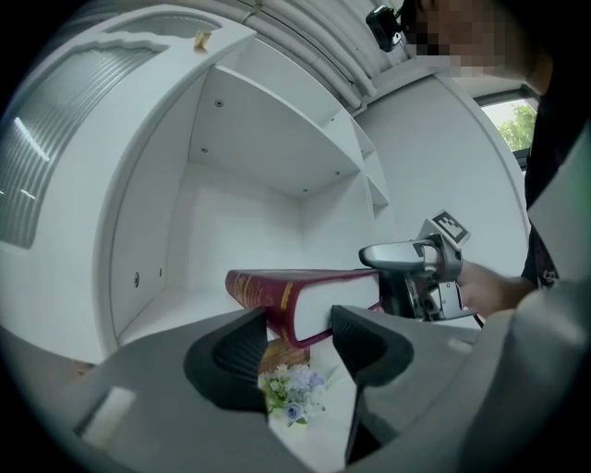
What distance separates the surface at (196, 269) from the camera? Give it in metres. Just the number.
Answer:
0.259
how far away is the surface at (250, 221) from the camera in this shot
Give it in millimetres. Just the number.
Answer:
363
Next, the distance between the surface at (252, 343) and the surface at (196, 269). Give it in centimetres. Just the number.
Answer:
26.7
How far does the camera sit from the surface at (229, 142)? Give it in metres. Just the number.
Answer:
0.243
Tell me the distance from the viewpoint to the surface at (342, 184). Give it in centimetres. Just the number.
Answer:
37.9
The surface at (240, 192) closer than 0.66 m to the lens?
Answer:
Yes
